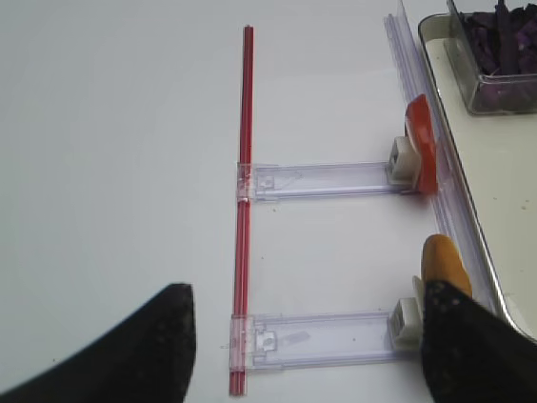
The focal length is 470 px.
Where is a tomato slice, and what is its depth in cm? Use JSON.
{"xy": [420, 130], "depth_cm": 36.5}
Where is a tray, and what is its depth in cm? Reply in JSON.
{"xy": [519, 161], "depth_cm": 42.2}
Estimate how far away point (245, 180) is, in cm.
41.4
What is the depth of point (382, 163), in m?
0.423
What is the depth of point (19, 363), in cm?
32.7
